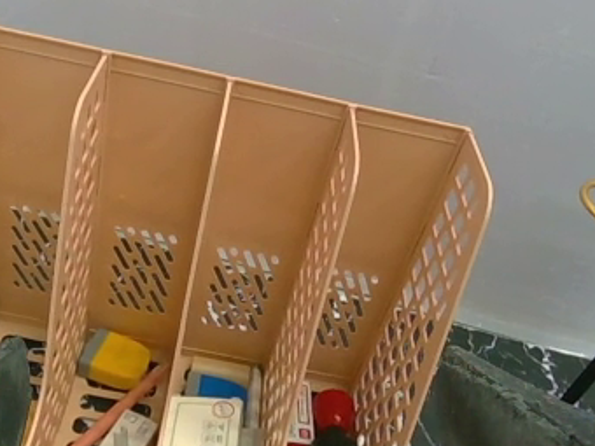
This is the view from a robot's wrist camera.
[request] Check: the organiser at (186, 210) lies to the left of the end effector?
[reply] Yes.
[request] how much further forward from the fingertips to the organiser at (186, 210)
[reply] 28.2 cm.
